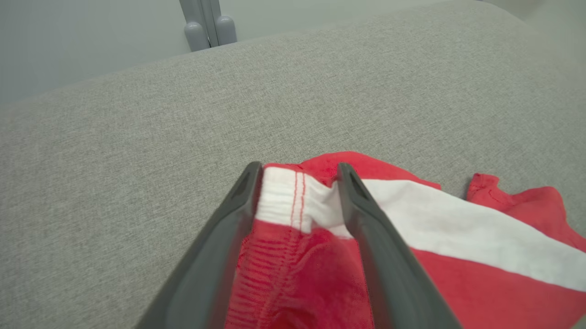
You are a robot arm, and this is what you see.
Q: Tell me if pixel x=183, y=301 is beyond 0.033 meters from the camera. Return JSON.
A: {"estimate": true}
Q: Does pixel x=280, y=31 fall at a range of less than 0.4 meters from the camera? Return JSON.
A: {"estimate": false}
Q: How far does pixel x=199, y=143 sit from pixel x=183, y=301? [m] Return JSON.
A: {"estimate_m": 0.141}
Q: What's the distance from my viewpoint to pixel x=231, y=236? [m] Return JSON.
A: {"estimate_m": 0.070}
Q: What distance is pixel x=122, y=293 from the camera at? [m] Return JSON.
A: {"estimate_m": 0.124}
Q: Give an estimate of the distance between pixel x=231, y=236 and pixel x=184, y=130. [m] Return JSON.
A: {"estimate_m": 0.140}
Q: Distance of pixel x=55, y=294 from the lens? [m] Return JSON.
A: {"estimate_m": 0.120}
Q: Pixel x=184, y=130 — depth? [m] Return JSON.
A: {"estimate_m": 0.182}
